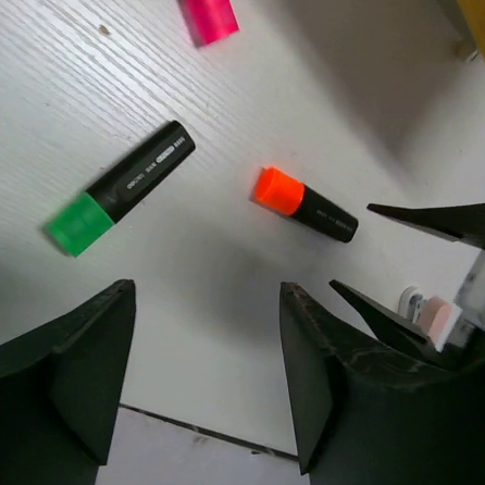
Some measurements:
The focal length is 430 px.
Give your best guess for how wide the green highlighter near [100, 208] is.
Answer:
25 mm
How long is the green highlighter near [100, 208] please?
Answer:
105 mm
